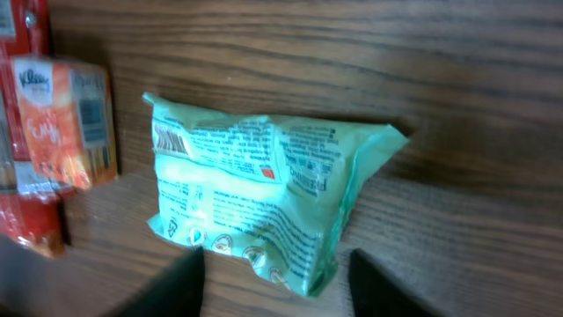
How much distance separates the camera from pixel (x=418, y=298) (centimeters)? ~12.8 cm
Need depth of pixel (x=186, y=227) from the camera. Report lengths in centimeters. ~14.4 cm
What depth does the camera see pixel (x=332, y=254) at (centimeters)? ~10.5 cm
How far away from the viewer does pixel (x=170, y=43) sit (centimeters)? ~14.9 cm
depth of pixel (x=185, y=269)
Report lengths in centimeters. ~7.4 cm
